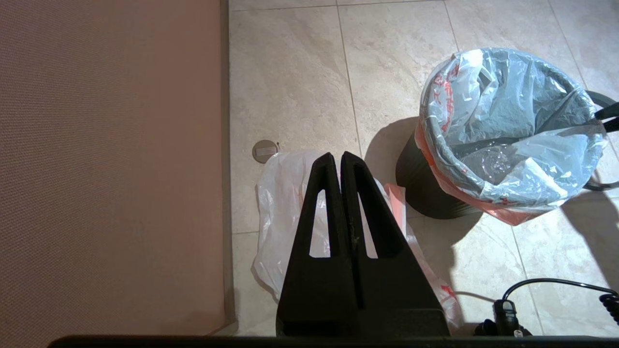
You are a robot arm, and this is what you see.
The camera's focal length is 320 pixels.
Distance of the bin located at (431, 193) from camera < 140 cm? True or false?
true
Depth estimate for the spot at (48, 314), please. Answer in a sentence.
From the viewpoint of this photo, the spot at (48, 314) is 21.3 cm away.
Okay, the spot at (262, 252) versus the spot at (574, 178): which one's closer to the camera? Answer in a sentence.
From the camera's viewpoint, the closer of the spot at (262, 252) and the spot at (574, 178) is the spot at (574, 178).
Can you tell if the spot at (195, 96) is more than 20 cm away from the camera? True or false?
true
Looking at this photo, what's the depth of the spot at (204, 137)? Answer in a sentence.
The spot at (204, 137) has a depth from the camera of 55.1 cm.
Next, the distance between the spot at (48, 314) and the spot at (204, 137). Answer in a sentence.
The straight-line distance between the spot at (48, 314) and the spot at (204, 137) is 37.5 cm.
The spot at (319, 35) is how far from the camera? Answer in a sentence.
The picture puts the spot at (319, 35) at a depth of 88.4 cm.
